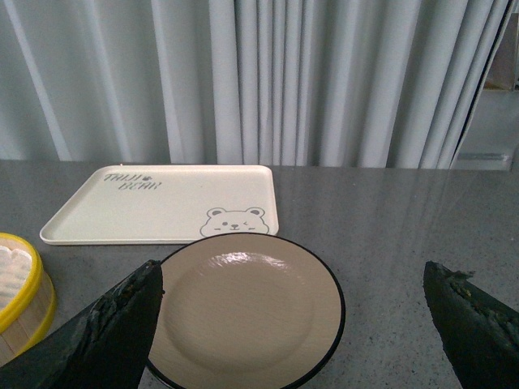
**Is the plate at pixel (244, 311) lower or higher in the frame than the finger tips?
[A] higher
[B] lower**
B

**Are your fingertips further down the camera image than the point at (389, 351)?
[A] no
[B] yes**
A

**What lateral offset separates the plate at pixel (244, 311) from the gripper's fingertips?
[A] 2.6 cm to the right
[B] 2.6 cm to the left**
B

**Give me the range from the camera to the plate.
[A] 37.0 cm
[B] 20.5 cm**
A

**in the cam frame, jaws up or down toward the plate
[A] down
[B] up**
A

